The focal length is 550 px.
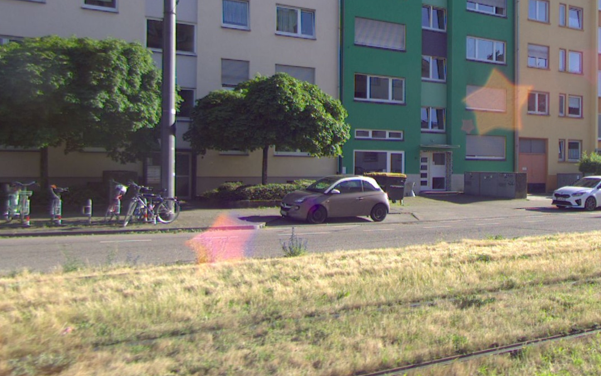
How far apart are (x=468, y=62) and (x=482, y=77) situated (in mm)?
1266

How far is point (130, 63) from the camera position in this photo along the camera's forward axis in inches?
703

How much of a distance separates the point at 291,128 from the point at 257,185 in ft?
8.09

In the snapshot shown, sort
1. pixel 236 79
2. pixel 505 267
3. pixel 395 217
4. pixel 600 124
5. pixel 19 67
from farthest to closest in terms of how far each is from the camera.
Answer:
1. pixel 600 124
2. pixel 236 79
3. pixel 395 217
4. pixel 19 67
5. pixel 505 267

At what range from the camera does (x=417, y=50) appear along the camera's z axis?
29355mm

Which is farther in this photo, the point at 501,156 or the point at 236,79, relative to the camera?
the point at 501,156

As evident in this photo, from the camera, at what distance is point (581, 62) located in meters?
34.2

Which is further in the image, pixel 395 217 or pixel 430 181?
pixel 430 181

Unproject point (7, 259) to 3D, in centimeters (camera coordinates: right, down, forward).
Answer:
(-474, 111, 999)

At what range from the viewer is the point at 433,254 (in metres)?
7.92

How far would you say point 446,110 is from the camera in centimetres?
3053

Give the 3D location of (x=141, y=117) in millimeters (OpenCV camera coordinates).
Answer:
(-4952, -2177, 18354)

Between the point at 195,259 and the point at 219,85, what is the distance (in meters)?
14.1

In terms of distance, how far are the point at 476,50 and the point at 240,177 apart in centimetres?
1781

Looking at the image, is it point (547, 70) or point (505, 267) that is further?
point (547, 70)

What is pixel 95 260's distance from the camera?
9.85 metres

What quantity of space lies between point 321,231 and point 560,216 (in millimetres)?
8590

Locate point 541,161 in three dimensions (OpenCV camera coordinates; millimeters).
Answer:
(15487, -1575, 33359)

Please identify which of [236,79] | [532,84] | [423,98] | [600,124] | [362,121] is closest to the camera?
[236,79]

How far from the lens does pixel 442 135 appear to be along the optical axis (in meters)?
30.8

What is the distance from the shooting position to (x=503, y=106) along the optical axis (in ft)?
105

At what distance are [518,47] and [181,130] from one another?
68.2 ft

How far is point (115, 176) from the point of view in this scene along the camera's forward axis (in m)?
19.5
